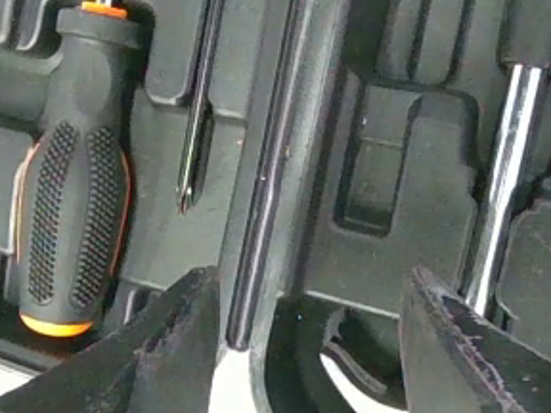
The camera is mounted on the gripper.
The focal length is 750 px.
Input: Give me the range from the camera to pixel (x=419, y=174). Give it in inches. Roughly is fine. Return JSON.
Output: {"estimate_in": 7}
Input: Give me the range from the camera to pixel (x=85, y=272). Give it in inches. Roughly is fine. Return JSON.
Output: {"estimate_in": 9}
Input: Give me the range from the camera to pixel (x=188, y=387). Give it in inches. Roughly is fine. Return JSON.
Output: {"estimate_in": 5}
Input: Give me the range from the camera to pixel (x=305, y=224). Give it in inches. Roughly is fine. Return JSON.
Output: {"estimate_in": 8}
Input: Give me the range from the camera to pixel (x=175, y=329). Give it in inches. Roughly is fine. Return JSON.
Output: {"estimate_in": 4}
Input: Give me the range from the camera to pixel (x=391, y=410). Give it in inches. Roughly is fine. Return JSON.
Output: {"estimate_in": 8}
